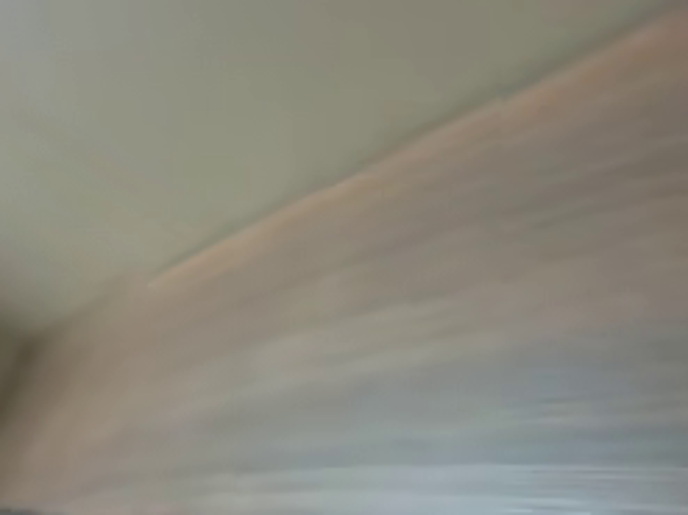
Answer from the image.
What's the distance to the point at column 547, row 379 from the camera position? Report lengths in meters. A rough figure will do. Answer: Around 0.35 m.
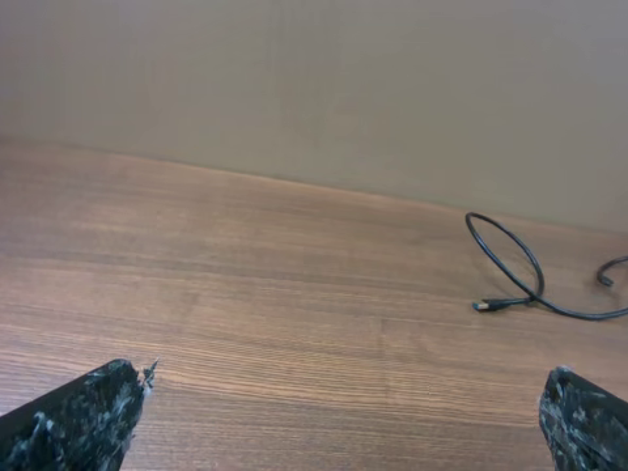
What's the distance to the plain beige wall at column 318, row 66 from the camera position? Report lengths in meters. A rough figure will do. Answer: Around 0.55 m.
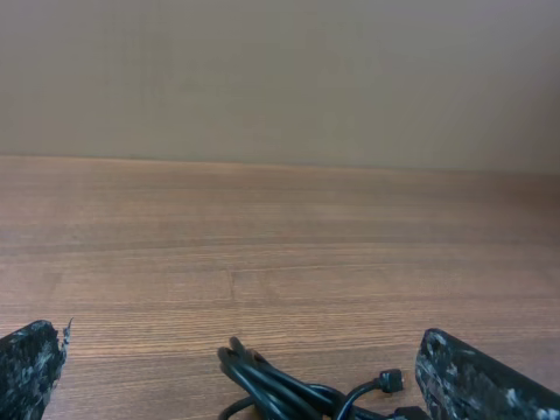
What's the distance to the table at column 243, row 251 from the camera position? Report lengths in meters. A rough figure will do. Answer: Around 0.42 m.
